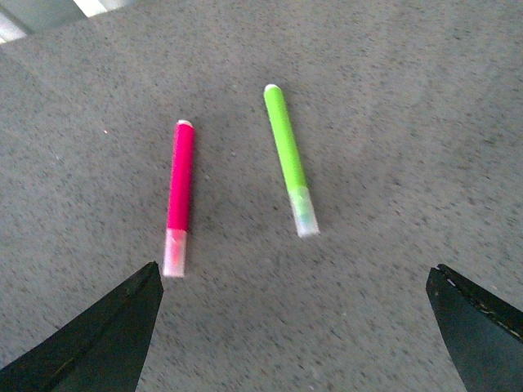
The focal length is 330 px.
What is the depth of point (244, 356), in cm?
22.4
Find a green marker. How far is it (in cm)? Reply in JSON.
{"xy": [306, 222], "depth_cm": 23.9}
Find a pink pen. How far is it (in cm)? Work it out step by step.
Pixel: (184, 131)
Endpoints: (173, 276), (184, 120)
Apparent size = √((184 − 173)² + (276 − 120)²) = 156 px
Real size ≈ 13.3 cm
Distance from the camera = focal length × real size / apparent size = 330 × 13.3 / 156 = 28.1 cm
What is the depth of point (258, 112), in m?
0.287
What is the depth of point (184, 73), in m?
0.322
